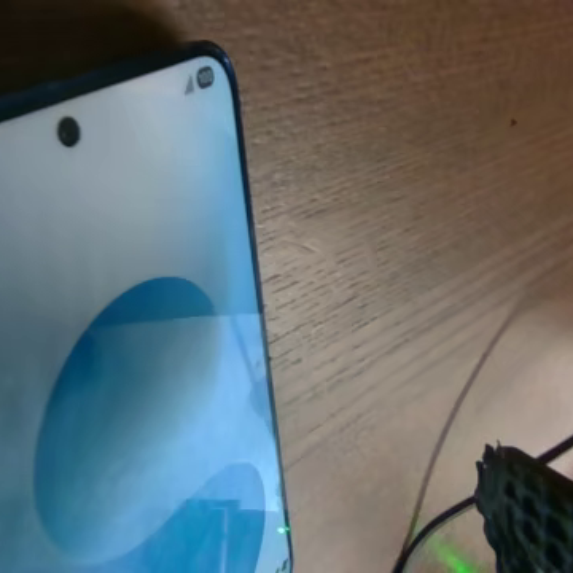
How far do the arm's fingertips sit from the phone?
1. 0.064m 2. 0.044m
2
